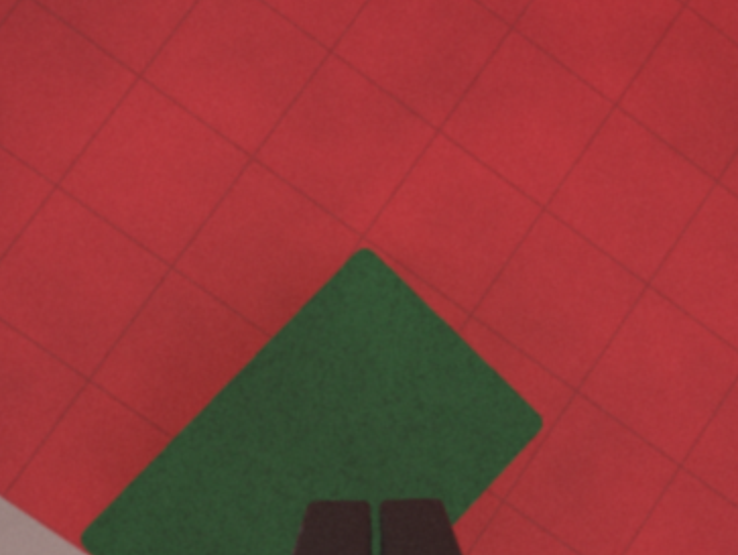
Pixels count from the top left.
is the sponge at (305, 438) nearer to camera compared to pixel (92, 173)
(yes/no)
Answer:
Yes
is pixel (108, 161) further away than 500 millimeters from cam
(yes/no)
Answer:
No
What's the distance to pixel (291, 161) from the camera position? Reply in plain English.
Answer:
Around 230 millimeters.
